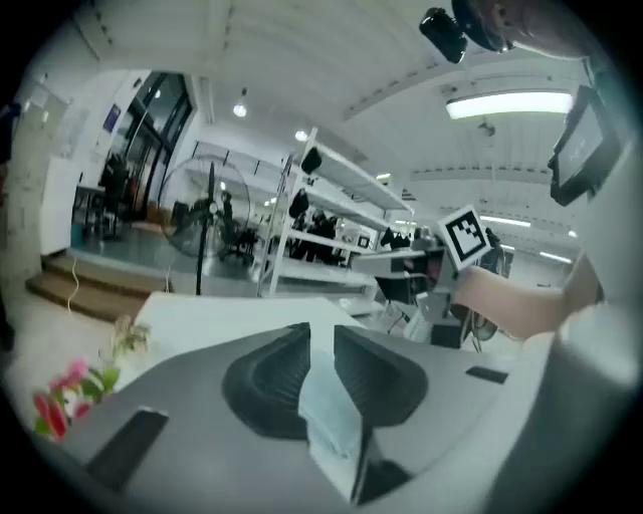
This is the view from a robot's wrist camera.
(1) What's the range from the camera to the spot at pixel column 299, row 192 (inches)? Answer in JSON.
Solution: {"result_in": 48.2}
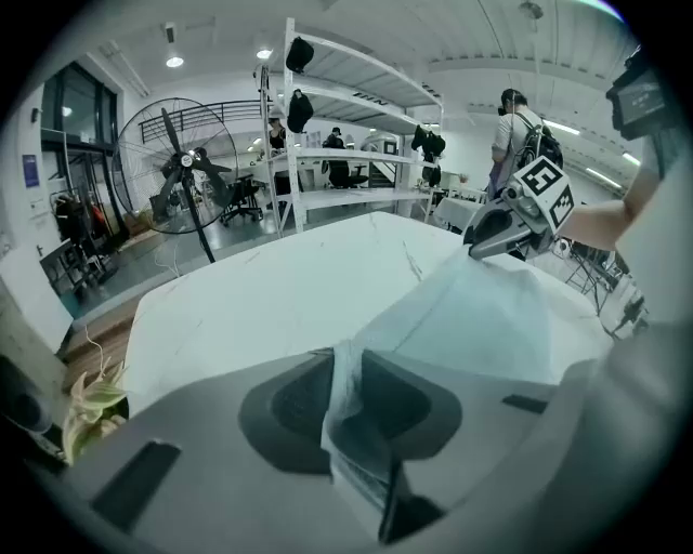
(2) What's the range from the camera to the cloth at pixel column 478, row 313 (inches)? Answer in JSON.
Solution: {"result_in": 6.1}
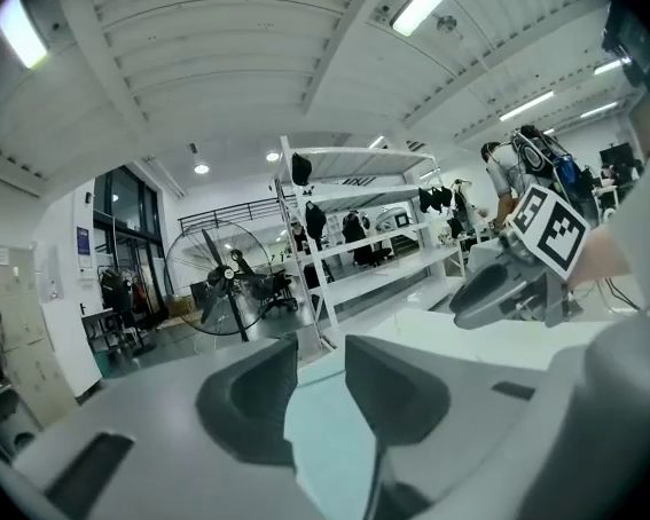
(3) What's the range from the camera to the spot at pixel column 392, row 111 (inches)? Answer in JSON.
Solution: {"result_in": 84.8}
